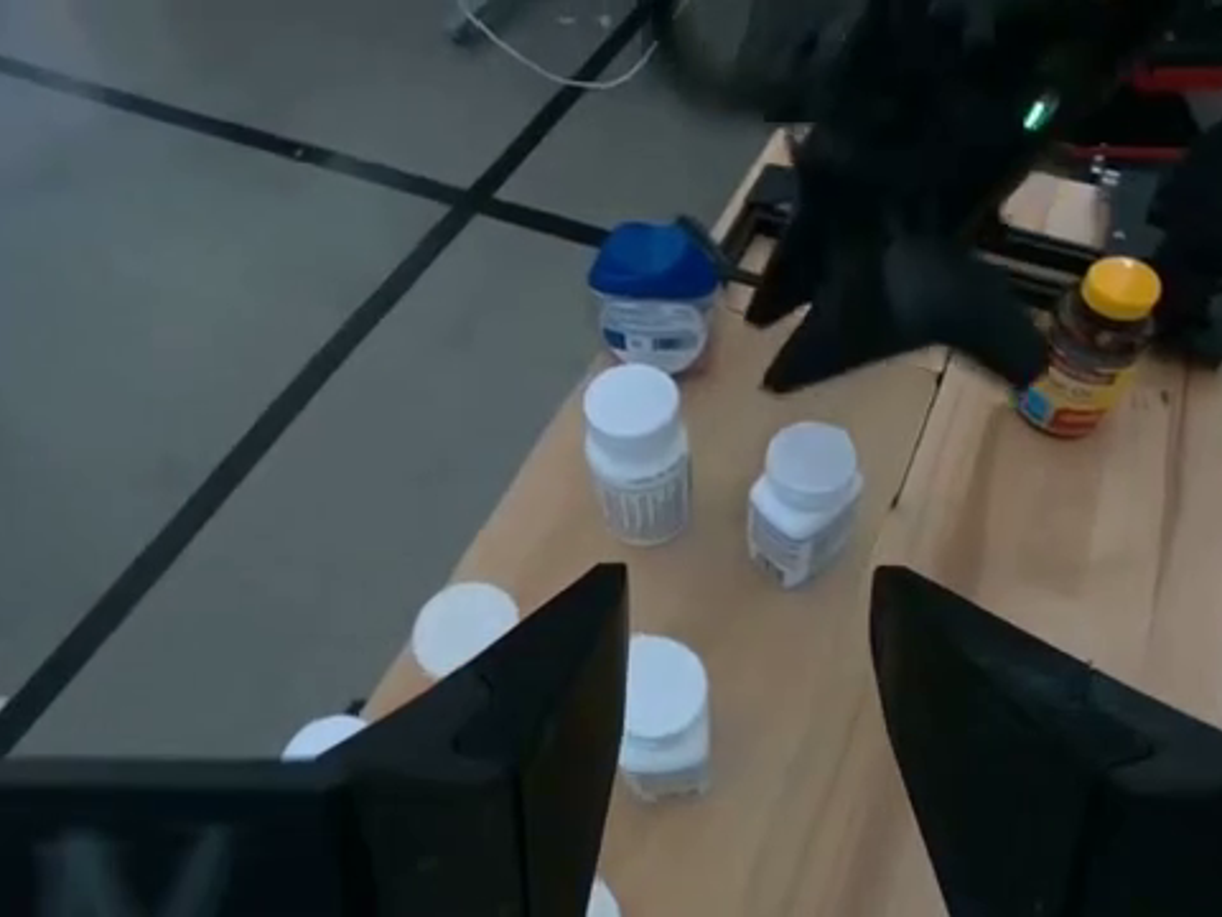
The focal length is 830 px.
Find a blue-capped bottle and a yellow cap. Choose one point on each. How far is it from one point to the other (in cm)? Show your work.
Blue-capped bottle: at (650, 278), depth ≈ 42.7 cm
Yellow cap: at (1121, 289), depth ≈ 54.7 cm
Gap across the image ≈ 31.0 cm
Depth gap = 54.7 - 42.7 = 12.0 cm
Total distance = √(gap across the image² + depth gap²) = √(31.0² + 12.0²) = 33.2 cm
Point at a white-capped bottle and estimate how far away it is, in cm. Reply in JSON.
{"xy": [668, 689], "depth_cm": 30.2}
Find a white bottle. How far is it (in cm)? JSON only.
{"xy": [810, 485], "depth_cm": 35.2}
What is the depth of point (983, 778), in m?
0.08
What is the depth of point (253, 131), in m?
2.32
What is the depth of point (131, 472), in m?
1.63
